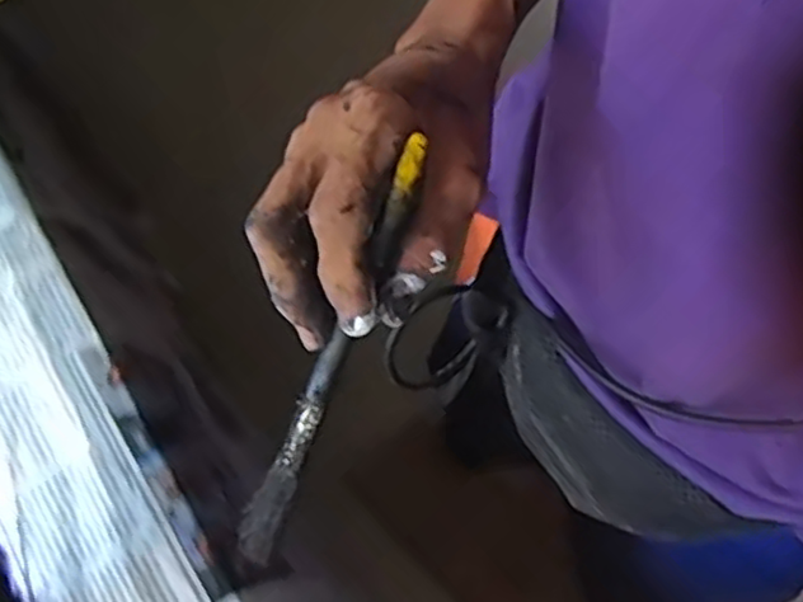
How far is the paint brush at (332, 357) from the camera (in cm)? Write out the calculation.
Edges: (423, 133), (247, 560)
Real size across the view: about 16.5 cm
Size in pixels = sqrt((423 - 247)^2 + (560 - 133)^2) = 462 px
Focal length: about 810 px
Distance = focal length * real size / size in pixels = 810 * 16.5 / 462 = 28.9 cm
